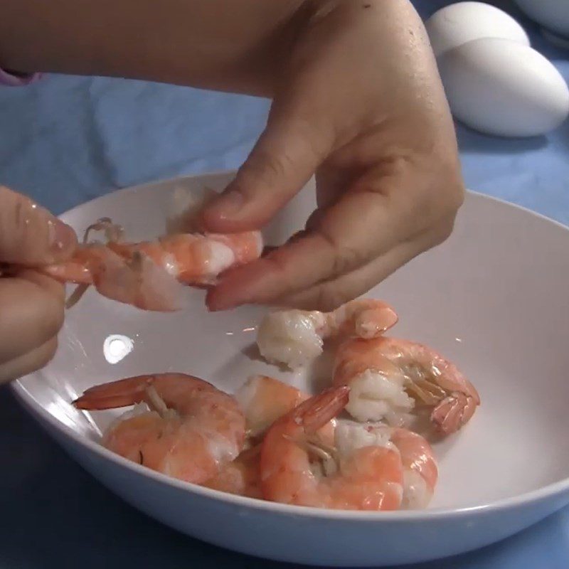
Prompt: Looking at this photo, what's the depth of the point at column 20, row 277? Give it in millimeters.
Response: 417 mm.

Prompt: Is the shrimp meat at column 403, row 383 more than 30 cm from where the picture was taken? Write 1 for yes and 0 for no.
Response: 1

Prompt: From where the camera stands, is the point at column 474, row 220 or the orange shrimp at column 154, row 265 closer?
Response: The orange shrimp at column 154, row 265.

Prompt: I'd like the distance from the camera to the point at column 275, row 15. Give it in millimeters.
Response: 535 mm.

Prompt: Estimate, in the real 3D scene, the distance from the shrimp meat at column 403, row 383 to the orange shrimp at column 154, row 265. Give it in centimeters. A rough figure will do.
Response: 14 cm.

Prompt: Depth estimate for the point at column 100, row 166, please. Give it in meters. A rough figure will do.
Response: 0.67 m.

